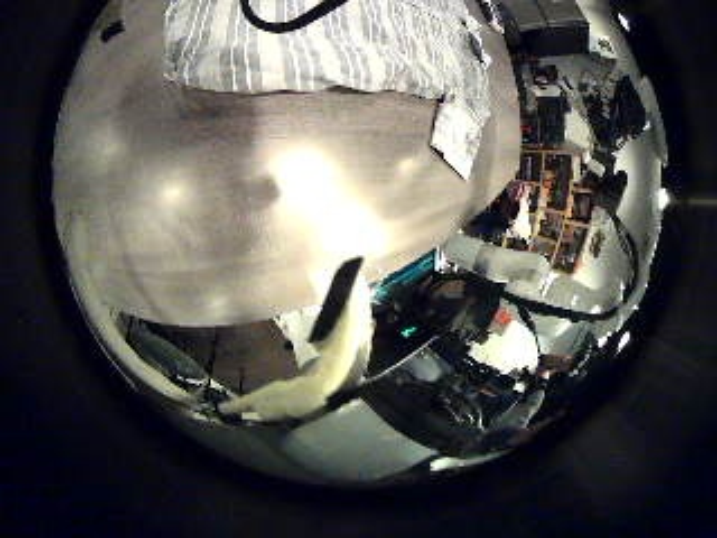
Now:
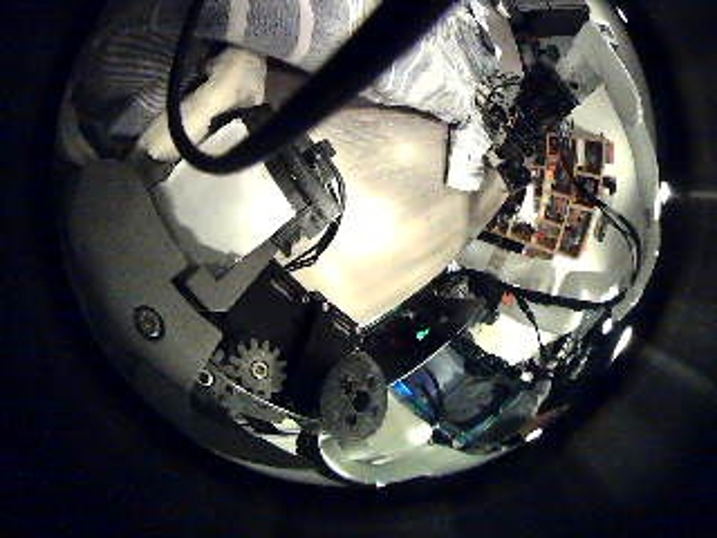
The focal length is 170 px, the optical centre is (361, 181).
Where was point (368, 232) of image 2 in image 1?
[355, 181]
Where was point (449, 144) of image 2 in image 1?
[433, 120]
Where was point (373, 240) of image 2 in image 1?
[359, 191]
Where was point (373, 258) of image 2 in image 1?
[358, 210]
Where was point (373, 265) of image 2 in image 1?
[358, 218]
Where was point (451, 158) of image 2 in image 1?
[433, 135]
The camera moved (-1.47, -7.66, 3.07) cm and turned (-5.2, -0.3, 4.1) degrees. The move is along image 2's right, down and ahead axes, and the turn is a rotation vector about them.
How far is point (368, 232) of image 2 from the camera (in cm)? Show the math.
In image 1: (355, 181)
Lens distortion: small
Corrected for the turn = (355, 181) rotated by (5.2, 0.3, -4.1) degrees = (355, 166)
Disparity in y = 166 - 232 = -66 px
Pixels from centre = 166 - 181 = -15 px
Depth = (focal length * move down - pixels from centre * move ahead) / disparity = (170 * (-7.66) - (-15) * 3.07) / (-66) = (-1302.2 - (-46.05)) / (-66) = -1256.15 / (-66) = 19.0 cm
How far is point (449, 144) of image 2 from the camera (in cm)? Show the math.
In image 1: (433, 120)
Lens distortion: too large to triangulate
Depth by eye ~ 23.3 cm
